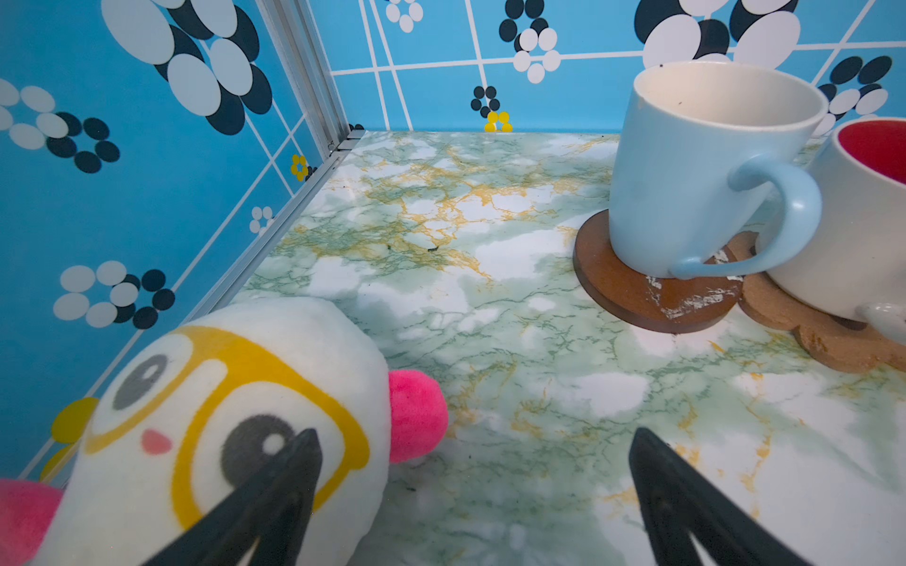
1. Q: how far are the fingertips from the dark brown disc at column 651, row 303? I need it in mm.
170 millimeters
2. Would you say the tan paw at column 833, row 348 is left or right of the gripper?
right
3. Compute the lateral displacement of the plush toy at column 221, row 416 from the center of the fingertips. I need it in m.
left 0.082 meters
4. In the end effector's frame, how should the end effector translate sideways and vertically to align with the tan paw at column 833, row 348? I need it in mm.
right 219 millimeters, down 40 millimeters
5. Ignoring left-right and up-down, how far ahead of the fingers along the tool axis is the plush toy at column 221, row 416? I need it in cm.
1.0 centimeters
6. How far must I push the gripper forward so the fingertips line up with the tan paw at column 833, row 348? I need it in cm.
8.5 centimeters
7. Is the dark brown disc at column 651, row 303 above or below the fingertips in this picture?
above
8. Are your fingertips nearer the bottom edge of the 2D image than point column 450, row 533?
no
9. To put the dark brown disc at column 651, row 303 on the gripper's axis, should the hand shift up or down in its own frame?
down
